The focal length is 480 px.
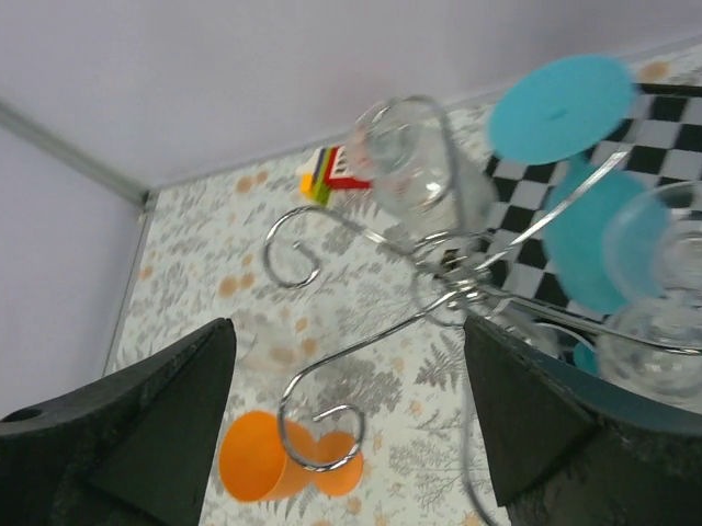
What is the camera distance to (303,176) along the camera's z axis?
764 millimetres

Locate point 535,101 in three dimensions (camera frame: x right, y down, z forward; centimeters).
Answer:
(10.2, -8.9, 26.0)

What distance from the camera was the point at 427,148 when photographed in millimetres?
277

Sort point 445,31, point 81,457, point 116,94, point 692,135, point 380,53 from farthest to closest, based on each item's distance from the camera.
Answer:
point 116,94 > point 380,53 > point 445,31 > point 692,135 > point 81,457

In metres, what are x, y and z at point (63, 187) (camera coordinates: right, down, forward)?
(-0.555, -0.145, 0.908)

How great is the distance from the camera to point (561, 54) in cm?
63.2

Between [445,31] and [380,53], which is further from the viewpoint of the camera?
[380,53]

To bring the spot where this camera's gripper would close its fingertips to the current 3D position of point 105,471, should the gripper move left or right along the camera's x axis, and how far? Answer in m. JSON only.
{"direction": "left", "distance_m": 0.037}

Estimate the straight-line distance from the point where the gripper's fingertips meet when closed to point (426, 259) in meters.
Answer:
0.140

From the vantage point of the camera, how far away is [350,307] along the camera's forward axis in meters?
0.662

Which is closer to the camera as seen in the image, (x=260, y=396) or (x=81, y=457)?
(x=81, y=457)

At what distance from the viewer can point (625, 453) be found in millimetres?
61

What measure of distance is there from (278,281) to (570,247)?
49.0 centimetres

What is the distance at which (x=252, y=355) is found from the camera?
0.707 meters

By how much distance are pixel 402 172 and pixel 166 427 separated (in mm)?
216

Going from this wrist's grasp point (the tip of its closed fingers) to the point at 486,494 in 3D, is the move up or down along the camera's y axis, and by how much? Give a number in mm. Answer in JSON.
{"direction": "down", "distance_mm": 223}

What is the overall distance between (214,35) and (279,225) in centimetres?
28.5

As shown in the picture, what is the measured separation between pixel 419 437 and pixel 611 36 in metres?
0.556

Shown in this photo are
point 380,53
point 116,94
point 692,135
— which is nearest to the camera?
point 692,135

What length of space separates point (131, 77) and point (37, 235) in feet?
1.162

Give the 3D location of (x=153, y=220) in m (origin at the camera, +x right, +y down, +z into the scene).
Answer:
(-0.405, -0.086, 0.969)

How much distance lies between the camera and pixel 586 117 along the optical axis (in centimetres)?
23.5

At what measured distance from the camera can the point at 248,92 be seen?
0.740 meters

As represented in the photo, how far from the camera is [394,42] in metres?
0.636

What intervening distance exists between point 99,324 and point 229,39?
62.0 cm

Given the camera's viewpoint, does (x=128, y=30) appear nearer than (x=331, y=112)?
Yes

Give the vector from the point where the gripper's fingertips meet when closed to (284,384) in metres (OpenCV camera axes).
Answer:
(-0.092, 0.150, 0.513)
